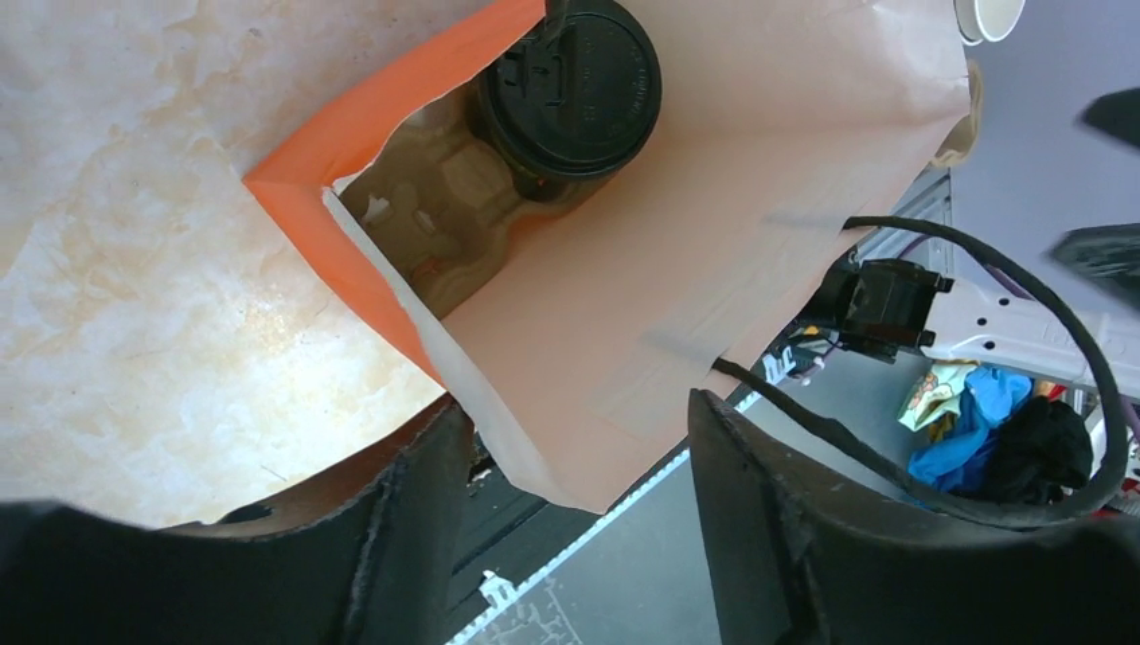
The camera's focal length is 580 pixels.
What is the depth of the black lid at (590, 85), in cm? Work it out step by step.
True size ≈ 8.9 cm
Opposite edges: (509, 156), (647, 37)
Size in the image = sqrt((647 - 509)^2 + (156 - 37)^2) = 182 px
Distance from the camera = focal length * true size / size in the image = 580 * 8.9 / 182 = 28.4 cm
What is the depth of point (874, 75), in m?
0.236
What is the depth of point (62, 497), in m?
0.311
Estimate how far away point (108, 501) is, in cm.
32.3
